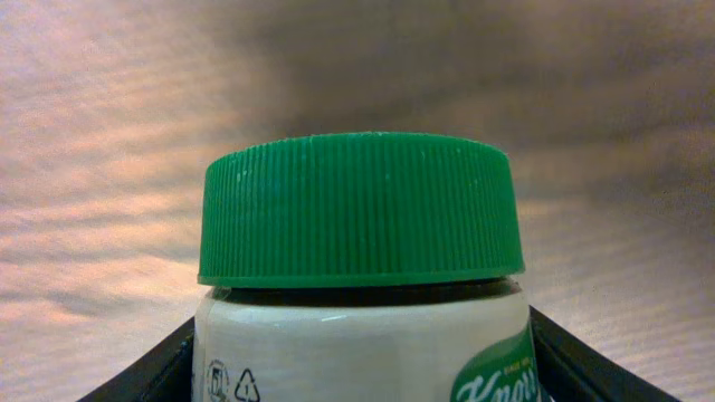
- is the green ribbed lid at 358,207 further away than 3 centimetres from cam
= Yes.
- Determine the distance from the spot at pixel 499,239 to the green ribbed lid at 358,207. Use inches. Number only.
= 1.1
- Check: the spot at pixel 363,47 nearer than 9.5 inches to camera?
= Yes.
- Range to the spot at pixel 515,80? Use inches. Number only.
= 5.6
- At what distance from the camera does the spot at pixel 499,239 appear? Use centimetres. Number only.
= 6.7
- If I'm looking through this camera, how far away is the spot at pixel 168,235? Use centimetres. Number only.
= 14.3
